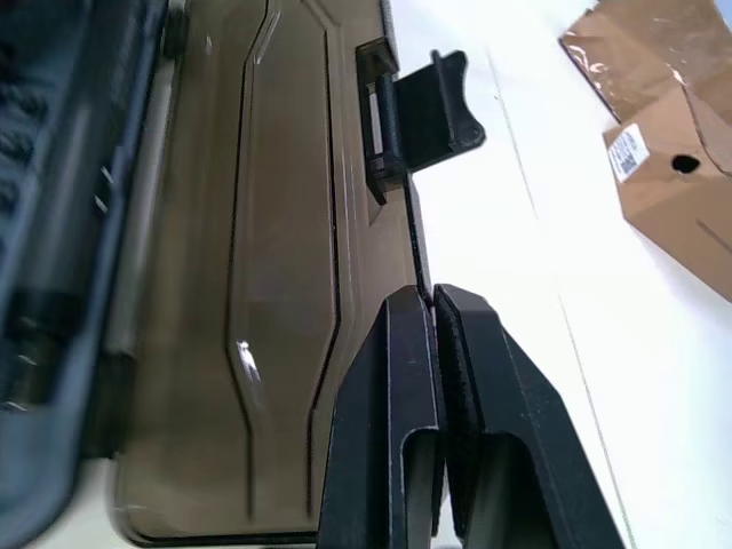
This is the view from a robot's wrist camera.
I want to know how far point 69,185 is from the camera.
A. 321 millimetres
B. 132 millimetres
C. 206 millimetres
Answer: B.
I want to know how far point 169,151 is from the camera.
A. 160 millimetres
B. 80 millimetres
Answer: A.
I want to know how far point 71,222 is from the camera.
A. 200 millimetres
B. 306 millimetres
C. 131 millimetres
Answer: C.
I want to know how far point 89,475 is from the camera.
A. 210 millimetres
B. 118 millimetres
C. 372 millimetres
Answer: B.
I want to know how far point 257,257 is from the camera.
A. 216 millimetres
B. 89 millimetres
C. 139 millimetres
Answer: C.
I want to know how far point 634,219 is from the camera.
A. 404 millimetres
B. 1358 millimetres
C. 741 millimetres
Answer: A.
